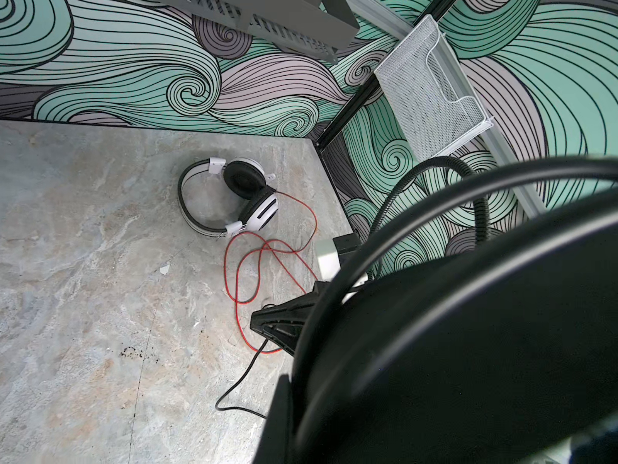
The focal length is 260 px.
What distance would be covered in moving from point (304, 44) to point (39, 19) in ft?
1.270

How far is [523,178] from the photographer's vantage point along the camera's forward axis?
64mm

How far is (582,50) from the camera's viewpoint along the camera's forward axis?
1.669 ft

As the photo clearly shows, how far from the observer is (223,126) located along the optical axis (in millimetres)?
702

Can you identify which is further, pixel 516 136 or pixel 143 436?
pixel 516 136

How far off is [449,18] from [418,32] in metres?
0.102

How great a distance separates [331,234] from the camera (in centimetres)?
78.0

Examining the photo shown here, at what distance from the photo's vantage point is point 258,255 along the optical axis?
60.6 cm

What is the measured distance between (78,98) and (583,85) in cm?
94.3

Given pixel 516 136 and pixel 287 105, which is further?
pixel 287 105

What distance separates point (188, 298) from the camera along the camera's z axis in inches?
18.95

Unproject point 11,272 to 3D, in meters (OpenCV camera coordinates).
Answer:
(-0.436, 0.055, 0.356)

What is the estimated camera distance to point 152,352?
416 millimetres

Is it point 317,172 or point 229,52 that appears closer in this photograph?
point 229,52

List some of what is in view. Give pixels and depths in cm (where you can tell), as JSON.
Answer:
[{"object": "white-and-black headphones", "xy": [228, 196], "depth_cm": 62.4}, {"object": "cable", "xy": [250, 366]}]

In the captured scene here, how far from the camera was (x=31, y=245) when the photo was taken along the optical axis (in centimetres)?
38.1

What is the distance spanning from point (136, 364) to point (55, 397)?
9.7cm

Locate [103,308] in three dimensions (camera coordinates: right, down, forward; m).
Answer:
(-0.333, 0.115, 0.402)
